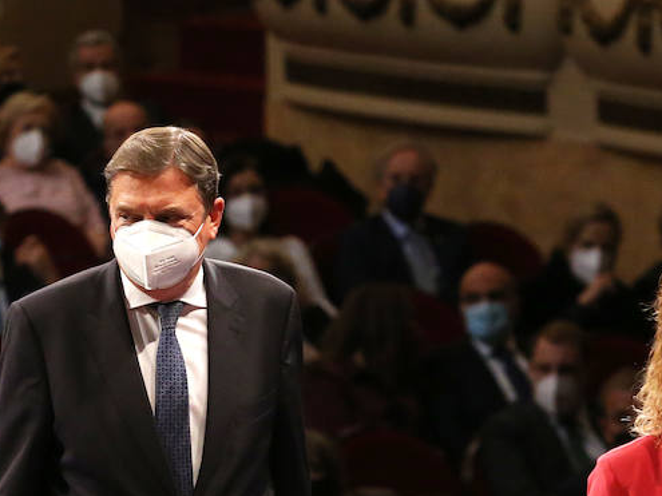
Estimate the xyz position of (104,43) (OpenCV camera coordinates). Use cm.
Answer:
(-82, -75, 1924)

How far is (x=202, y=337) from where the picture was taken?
6.65 metres

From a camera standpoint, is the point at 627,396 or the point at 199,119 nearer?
the point at 627,396

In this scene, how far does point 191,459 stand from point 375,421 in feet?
25.4

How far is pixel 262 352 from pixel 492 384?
26.4 feet

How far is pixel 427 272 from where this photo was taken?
16.9m

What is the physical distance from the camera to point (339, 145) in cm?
2165

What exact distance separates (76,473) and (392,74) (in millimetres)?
14403

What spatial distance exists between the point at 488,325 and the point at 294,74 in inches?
277

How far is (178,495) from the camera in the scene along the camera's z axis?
6560 mm

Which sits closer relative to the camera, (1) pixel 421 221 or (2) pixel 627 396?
(2) pixel 627 396

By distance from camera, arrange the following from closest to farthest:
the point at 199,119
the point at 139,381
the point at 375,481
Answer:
the point at 139,381 → the point at 375,481 → the point at 199,119

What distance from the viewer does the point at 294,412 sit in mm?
6681

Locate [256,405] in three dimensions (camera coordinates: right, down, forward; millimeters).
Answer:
(-93, 197, 6595)

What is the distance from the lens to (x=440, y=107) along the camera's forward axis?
2069cm

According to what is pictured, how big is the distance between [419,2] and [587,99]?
0.83 m

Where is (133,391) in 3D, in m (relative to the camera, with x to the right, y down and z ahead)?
(-0.25, 0.18, 6.55)

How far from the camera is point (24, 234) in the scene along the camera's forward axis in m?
16.0

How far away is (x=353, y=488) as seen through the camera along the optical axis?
12.6 metres

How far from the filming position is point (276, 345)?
666 centimetres

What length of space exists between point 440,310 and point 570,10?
405 centimetres

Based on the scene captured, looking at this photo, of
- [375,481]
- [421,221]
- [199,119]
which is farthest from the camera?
[199,119]
